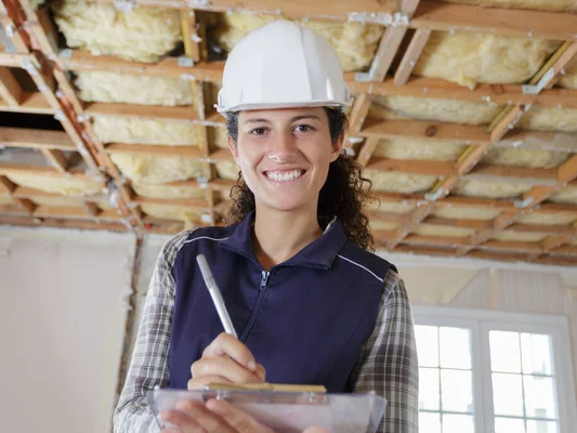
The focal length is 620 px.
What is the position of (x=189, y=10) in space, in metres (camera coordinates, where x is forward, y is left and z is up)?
(2.61, 0.41, 0.87)

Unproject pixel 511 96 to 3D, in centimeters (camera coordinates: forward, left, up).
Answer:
(316, -113, 61)

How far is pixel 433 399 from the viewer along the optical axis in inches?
219

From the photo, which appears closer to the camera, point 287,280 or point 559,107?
point 287,280

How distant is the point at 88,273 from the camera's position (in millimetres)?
5767

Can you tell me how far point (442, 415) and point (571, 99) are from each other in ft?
10.9

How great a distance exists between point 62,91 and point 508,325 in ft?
14.5

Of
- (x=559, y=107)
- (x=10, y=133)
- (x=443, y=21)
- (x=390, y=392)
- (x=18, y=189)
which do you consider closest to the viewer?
(x=390, y=392)

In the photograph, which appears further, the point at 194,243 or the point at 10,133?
the point at 10,133

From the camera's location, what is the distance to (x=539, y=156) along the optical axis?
4051mm

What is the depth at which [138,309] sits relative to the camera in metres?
5.69

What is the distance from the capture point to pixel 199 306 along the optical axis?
1093 millimetres

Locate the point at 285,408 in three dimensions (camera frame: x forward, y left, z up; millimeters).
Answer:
(712, 4, -220)

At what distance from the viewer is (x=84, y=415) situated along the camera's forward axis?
530 cm

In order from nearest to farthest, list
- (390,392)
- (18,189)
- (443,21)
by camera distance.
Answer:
(390,392)
(443,21)
(18,189)

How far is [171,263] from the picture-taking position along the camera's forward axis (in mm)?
1194

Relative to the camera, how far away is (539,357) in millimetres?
5781

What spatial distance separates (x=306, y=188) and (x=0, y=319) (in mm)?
5220

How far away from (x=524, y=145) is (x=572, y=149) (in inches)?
10.4

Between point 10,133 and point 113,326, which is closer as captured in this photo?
point 10,133

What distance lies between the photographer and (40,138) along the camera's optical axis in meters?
4.02

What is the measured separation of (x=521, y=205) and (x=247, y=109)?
4049 mm

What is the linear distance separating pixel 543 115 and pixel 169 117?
6.93 ft
